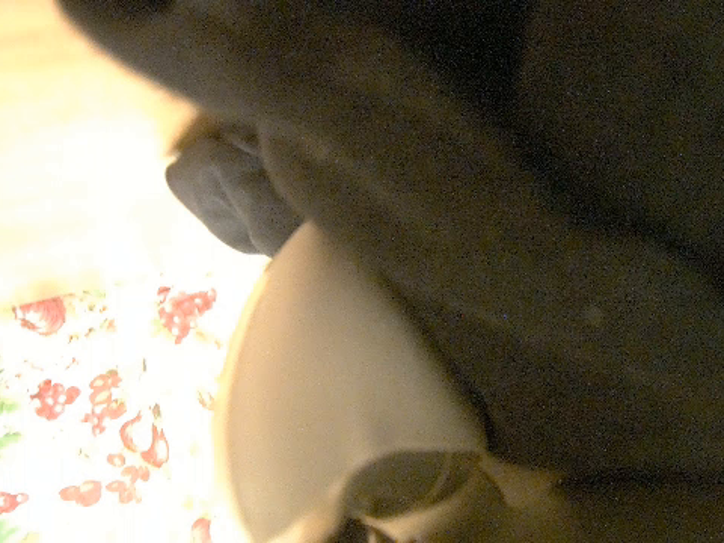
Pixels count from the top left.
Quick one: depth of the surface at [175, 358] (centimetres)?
approximately 49.4 cm
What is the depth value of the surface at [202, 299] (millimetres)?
approximately 488 mm
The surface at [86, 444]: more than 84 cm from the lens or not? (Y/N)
N
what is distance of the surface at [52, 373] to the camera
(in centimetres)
approximately 50.5 cm
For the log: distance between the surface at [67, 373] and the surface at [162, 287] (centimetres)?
approximately 18.8 cm
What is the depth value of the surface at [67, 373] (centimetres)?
approximately 50.8 cm
